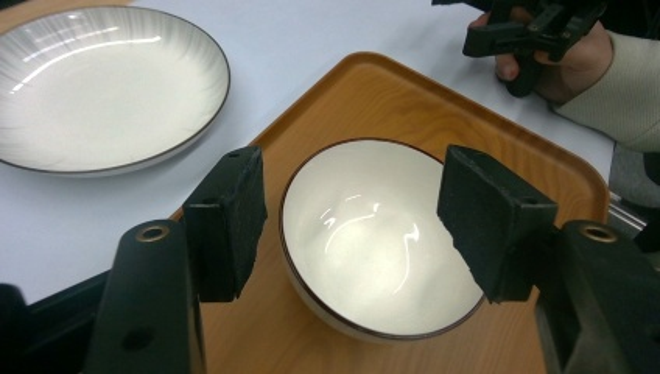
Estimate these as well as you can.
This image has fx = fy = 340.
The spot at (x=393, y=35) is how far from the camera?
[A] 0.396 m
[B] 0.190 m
A
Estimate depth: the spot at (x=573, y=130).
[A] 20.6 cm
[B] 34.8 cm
B
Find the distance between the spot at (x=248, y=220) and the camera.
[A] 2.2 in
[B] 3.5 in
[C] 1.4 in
B
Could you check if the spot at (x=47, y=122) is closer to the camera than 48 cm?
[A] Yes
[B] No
A
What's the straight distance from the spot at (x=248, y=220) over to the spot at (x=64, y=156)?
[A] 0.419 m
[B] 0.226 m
B
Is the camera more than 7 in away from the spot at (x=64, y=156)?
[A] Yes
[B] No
A
